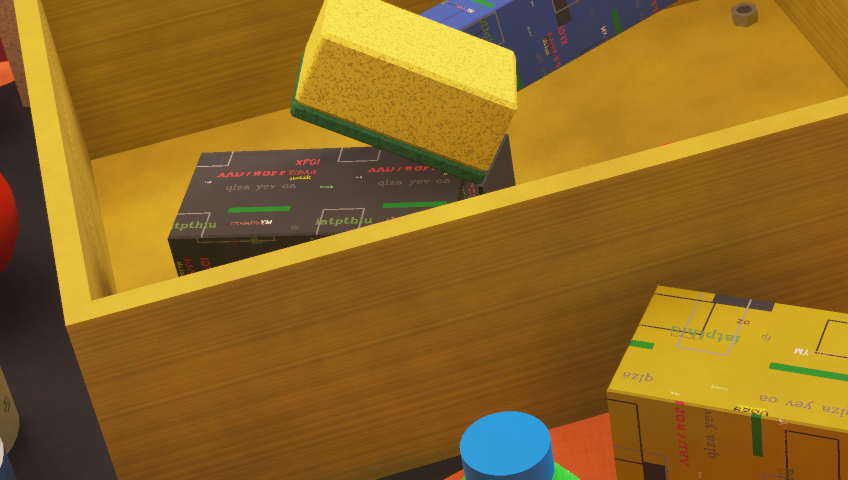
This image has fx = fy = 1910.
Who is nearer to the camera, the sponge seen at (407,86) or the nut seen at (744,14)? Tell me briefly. The sponge, by the look of it.
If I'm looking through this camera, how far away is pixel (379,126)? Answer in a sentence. The camera is 79.6 cm from pixel (379,126).
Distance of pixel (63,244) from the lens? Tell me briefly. Close to 75.3 cm.
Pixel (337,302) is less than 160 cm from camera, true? Yep.
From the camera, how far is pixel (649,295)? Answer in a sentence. I'd estimate 77.4 cm.
